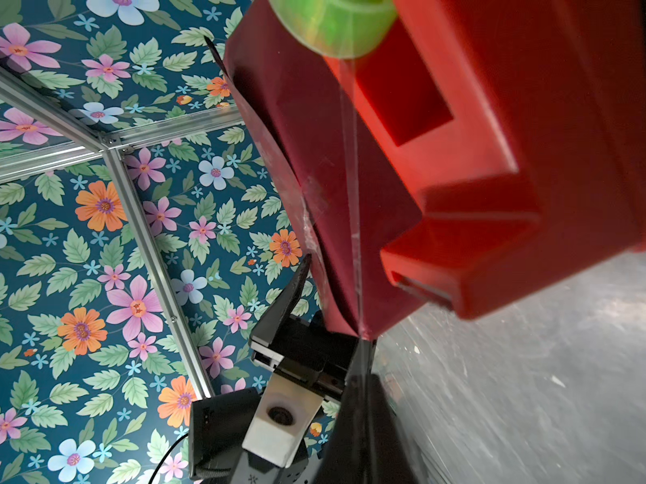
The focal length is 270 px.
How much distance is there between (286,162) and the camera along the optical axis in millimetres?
157

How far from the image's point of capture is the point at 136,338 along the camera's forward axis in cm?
75.9

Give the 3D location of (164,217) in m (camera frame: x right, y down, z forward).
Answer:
(-0.408, -0.062, 0.780)

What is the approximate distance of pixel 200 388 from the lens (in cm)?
75.6

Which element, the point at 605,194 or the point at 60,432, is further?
the point at 60,432

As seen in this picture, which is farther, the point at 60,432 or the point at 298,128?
the point at 60,432

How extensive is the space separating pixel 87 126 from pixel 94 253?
27.7 cm

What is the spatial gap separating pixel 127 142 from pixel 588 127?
2.955 ft

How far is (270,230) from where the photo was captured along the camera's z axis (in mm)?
821

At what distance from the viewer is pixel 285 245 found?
825 mm

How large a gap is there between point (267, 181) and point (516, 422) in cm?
77.0

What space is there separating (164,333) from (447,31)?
0.873m

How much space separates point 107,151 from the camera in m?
0.735

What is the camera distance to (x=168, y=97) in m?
0.665

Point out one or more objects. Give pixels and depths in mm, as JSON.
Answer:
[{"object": "green roll", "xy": [334, 25], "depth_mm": 65}, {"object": "red tape dispenser", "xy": [502, 167], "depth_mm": 56}]

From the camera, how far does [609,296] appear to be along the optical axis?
8.3 centimetres

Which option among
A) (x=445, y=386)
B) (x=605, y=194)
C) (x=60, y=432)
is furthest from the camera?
(x=60, y=432)

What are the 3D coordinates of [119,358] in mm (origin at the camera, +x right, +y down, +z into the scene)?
(-488, 266, 752)
